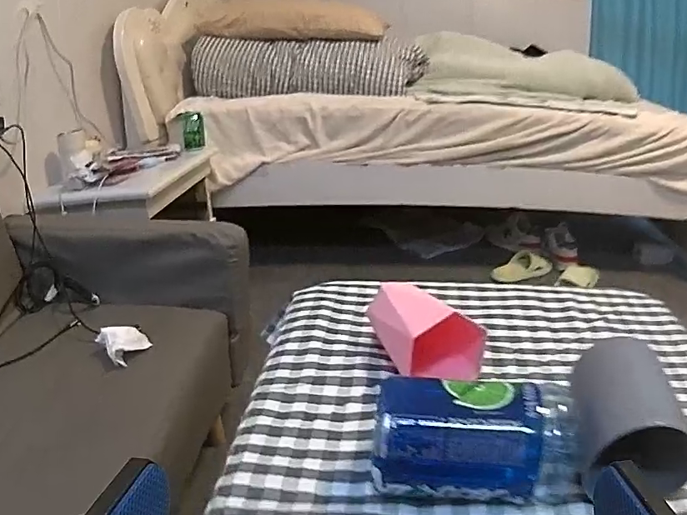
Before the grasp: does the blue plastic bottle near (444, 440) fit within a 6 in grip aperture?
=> Yes
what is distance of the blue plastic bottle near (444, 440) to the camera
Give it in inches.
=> It's 10 in away.
